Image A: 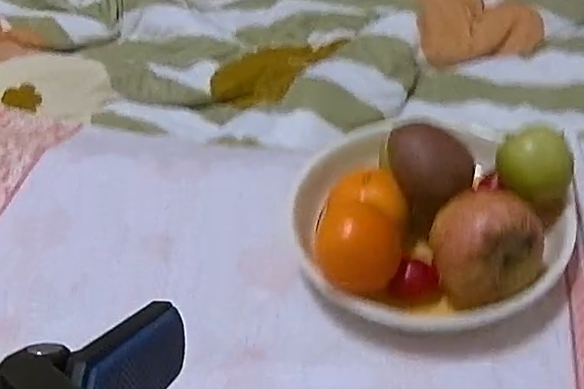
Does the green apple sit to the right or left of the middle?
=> Right.
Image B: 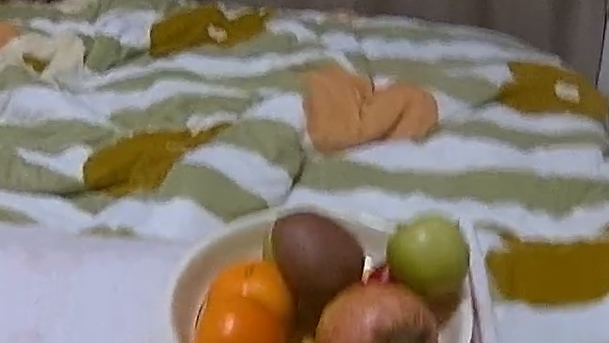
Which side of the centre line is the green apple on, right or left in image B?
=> Right.
